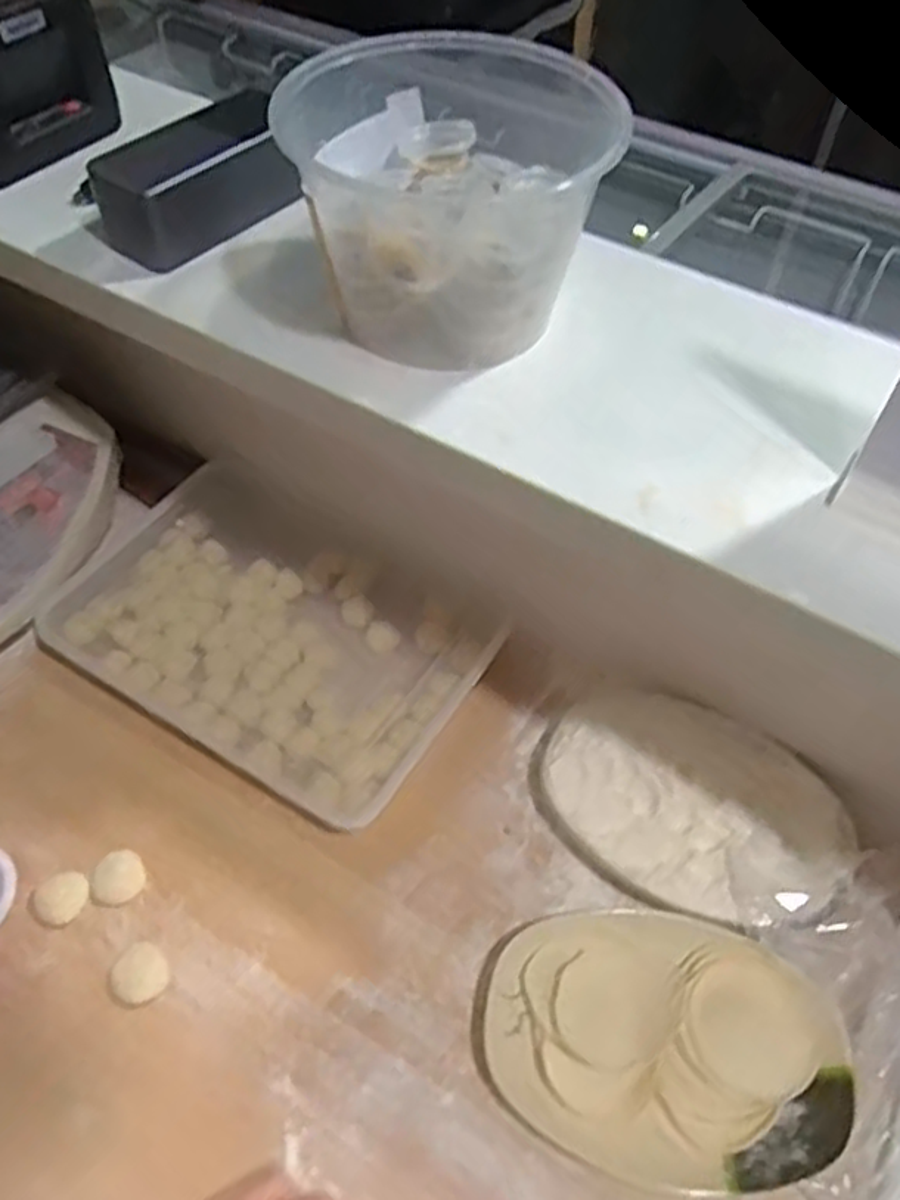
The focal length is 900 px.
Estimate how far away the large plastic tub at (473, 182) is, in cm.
47.1
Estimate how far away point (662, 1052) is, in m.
0.488
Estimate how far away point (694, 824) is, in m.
0.558
